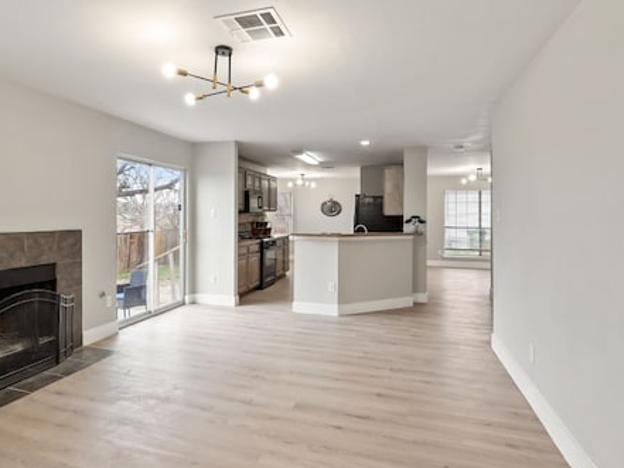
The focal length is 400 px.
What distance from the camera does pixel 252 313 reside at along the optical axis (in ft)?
18.9

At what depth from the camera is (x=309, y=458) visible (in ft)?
7.75

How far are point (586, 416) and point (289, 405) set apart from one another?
1.79 meters

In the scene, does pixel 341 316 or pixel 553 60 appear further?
pixel 341 316

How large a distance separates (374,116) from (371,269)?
2.29 meters

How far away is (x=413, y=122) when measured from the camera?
505 centimetres

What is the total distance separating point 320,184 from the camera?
11.8 meters

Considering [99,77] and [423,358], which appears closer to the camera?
[99,77]

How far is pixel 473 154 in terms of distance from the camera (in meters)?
7.66

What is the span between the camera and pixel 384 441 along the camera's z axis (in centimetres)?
258

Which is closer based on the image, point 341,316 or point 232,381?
point 232,381

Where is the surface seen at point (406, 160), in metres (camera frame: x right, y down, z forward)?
(1.56, -1.25, 6.85)

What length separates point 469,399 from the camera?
3225 millimetres

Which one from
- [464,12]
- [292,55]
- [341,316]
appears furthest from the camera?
[341,316]

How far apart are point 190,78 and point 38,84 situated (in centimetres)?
138

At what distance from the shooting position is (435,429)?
109 inches

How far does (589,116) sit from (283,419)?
254cm

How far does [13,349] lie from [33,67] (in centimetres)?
244

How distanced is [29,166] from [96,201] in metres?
0.91

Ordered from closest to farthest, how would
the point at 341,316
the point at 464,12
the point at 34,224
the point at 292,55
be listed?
the point at 464,12 → the point at 292,55 → the point at 34,224 → the point at 341,316

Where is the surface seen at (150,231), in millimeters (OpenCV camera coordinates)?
(-2230, -44, 5345)

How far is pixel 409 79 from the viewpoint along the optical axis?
11.5ft

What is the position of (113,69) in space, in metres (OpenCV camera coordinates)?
(-1.60, -1.33, 3.07)
